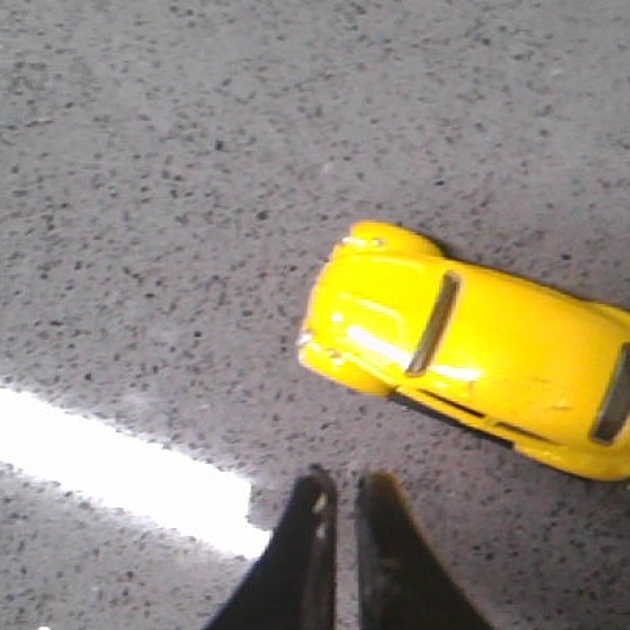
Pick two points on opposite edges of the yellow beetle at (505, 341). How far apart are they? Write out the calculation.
True size ~ 4.1 cm
Endpoints: (472, 428), (529, 280)
Size in the image = sqrt((529 - 472)**2 + (428 - 280)**2) = 159 px
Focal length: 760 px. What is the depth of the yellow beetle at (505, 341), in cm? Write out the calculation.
Distance = focal length * true size / size in the image = 760 * 4.1 / 159 = 19.6 cm
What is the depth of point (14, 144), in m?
0.252
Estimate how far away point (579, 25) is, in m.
0.240
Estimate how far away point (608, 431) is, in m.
0.195
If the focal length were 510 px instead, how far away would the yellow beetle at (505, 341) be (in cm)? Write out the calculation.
Distance = focal length * true size / size in the image = 510 * 4.1 / 159 = 13.2 cm
